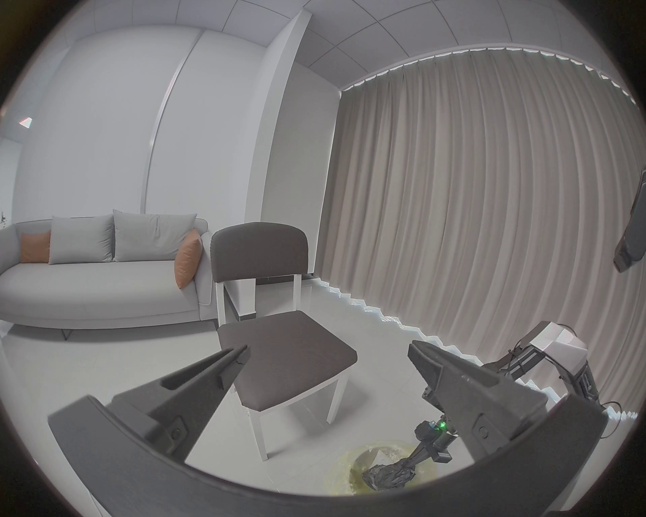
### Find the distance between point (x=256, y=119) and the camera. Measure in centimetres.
Roughly 100.3 centimetres.

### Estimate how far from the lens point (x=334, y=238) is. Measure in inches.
Roughly 88.7 inches.

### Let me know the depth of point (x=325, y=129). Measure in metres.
Roughly 2.084 metres.

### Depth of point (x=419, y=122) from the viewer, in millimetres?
Roughly 1282 millimetres.

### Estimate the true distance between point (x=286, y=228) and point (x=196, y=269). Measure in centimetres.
Roughly 70.7 centimetres.

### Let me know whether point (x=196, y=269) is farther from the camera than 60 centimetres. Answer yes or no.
Yes.

